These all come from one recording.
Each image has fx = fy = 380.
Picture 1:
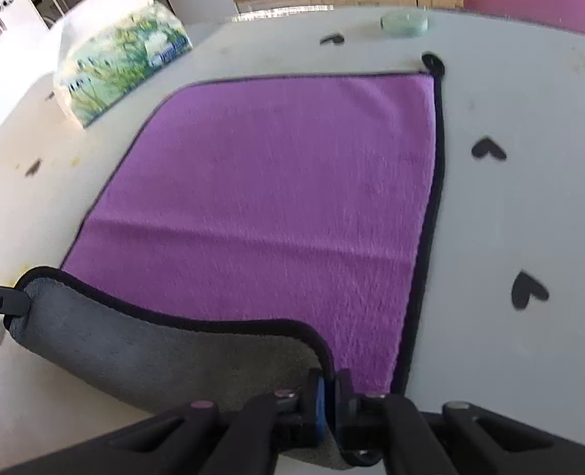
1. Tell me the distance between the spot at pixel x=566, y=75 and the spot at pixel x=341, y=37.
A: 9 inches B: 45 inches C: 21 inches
A: 9 inches
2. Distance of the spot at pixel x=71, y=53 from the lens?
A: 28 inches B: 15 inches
B: 15 inches
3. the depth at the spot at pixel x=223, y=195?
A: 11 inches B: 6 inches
A: 11 inches
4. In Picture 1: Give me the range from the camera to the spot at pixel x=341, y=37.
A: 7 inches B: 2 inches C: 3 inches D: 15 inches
D: 15 inches
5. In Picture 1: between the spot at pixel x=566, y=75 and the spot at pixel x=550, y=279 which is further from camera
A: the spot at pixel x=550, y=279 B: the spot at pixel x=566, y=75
B: the spot at pixel x=566, y=75
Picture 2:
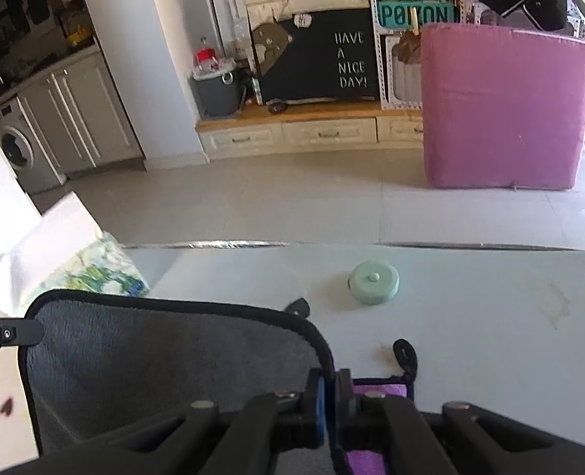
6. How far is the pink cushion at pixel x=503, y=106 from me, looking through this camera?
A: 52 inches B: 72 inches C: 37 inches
A: 52 inches
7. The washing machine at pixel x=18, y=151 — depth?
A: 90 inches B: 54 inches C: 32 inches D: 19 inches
A: 90 inches
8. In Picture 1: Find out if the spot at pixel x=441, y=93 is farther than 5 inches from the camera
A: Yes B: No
A: Yes
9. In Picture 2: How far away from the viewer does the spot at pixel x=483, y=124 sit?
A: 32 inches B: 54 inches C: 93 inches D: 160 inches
B: 54 inches
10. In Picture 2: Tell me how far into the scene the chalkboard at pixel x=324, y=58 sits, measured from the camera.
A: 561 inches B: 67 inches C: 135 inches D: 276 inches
B: 67 inches
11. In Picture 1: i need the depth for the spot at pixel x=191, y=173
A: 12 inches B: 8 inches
A: 12 inches
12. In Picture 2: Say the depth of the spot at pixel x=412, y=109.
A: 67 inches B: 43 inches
A: 67 inches
